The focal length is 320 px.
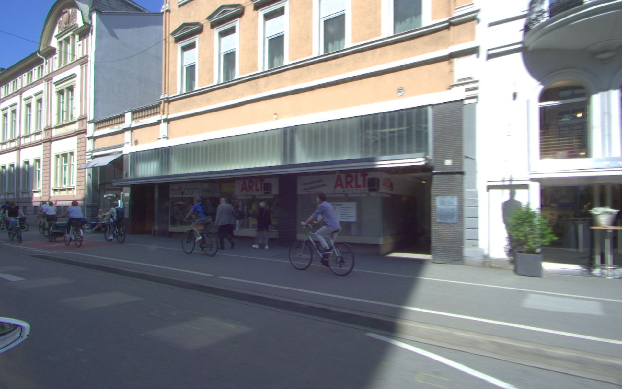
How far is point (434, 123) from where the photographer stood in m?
8.96

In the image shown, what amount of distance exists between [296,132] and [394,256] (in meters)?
5.36

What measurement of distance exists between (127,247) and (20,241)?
6.35 metres

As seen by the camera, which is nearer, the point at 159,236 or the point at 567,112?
the point at 567,112

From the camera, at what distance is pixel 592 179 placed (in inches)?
306

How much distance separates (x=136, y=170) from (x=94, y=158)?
15.8 feet

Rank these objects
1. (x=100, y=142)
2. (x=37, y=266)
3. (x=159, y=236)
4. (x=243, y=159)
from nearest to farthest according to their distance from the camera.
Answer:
(x=37, y=266), (x=243, y=159), (x=159, y=236), (x=100, y=142)

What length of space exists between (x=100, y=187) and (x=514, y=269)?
70.1 feet

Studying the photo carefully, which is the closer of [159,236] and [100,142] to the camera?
[159,236]

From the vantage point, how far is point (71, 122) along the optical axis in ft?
68.9

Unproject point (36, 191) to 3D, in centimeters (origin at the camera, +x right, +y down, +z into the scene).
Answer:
(-2057, -63, 2379)

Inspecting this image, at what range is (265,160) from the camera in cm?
1309

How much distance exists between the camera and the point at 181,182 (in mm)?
14368

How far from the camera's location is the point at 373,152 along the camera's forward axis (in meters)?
9.92

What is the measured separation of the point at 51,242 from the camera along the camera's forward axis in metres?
13.5

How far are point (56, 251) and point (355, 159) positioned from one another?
34.7 feet

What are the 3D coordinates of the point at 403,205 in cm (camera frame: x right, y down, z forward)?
(338, 17, 1171)

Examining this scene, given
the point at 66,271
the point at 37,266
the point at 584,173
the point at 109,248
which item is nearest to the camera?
the point at 584,173

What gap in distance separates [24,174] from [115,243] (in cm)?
1927

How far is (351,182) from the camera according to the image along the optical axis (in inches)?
407

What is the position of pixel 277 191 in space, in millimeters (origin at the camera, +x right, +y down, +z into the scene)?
(-1282, -313, 11885)

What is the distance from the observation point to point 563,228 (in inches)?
436

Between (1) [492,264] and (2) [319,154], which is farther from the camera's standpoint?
(2) [319,154]
